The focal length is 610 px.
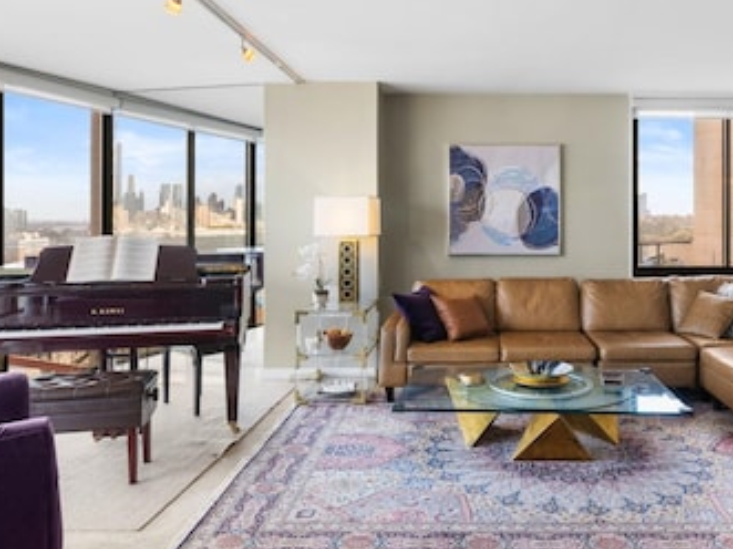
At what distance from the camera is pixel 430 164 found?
17.7 feet

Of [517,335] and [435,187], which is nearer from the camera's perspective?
[517,335]

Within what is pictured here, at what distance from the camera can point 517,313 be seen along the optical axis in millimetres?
4789

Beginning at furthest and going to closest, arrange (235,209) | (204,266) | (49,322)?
1. (235,209)
2. (204,266)
3. (49,322)

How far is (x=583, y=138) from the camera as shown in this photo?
5.13 meters

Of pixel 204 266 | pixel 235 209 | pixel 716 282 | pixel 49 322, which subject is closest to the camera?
pixel 49 322

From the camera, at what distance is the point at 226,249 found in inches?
288

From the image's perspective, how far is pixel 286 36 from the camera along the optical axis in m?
3.84

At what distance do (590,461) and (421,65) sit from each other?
9.61 feet

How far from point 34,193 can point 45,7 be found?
7.08 feet

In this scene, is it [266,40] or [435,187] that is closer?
[266,40]

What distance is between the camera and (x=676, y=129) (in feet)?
16.9

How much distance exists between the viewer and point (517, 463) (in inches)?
128

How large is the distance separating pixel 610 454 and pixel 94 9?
3.77 meters

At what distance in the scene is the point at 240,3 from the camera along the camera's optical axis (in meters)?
3.29

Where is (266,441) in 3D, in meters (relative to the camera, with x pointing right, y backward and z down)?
(-0.55, -3.82, 0.96)

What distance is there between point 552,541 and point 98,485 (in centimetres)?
223

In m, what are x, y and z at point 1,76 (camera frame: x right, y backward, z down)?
(-2.55, -4.70, -1.44)

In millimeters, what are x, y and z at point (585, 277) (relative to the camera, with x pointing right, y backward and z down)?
(1998, -5247, 23)

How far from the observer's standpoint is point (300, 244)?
5222 mm

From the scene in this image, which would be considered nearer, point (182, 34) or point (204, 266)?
point (182, 34)

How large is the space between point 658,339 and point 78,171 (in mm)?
5012

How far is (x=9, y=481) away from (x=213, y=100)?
455 centimetres
